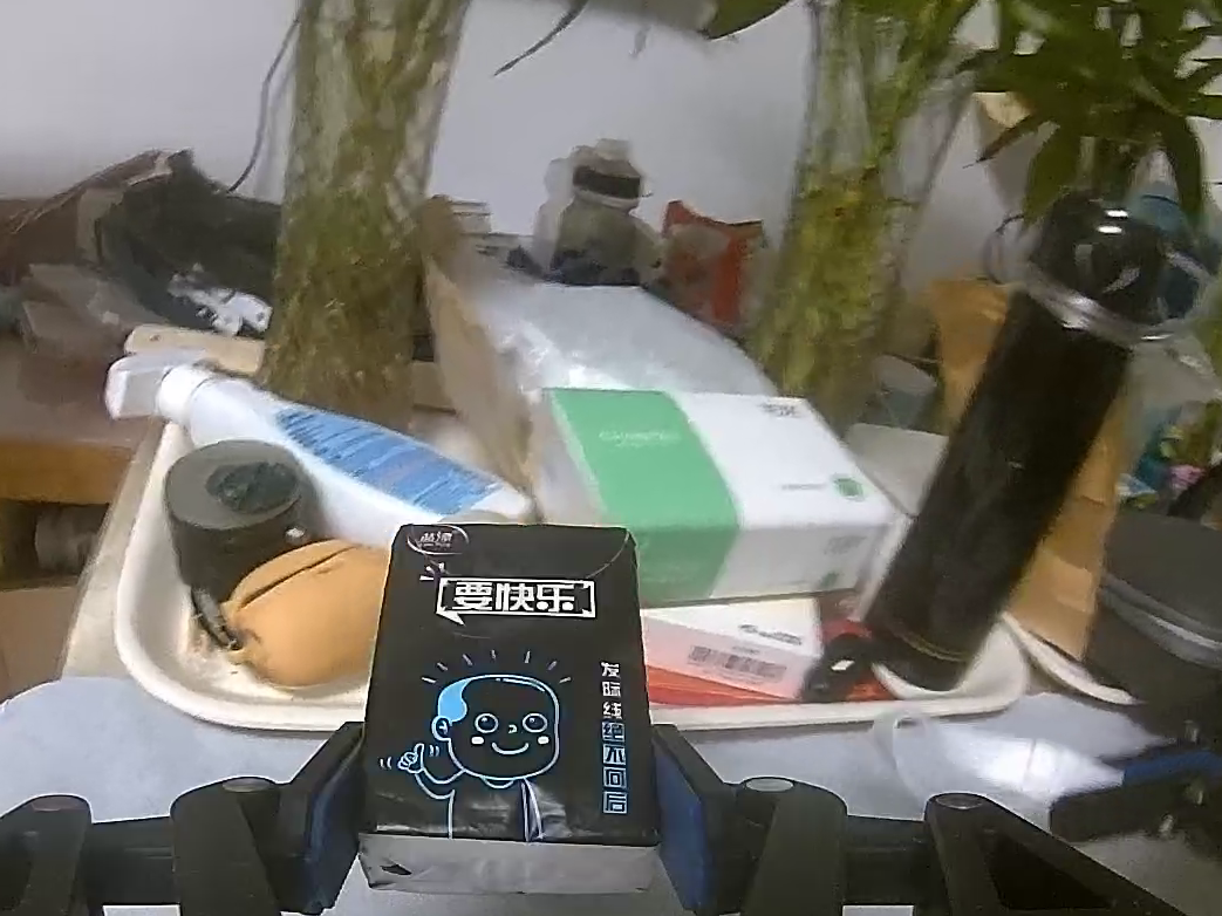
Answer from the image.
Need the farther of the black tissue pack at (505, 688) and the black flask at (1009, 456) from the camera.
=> black flask
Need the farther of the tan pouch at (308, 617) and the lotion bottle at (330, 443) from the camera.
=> lotion bottle
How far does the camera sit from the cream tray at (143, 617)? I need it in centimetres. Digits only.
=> 30.2
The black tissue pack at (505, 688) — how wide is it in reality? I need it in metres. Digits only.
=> 0.046
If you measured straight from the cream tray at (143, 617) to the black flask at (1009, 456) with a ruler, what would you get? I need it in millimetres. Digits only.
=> 357
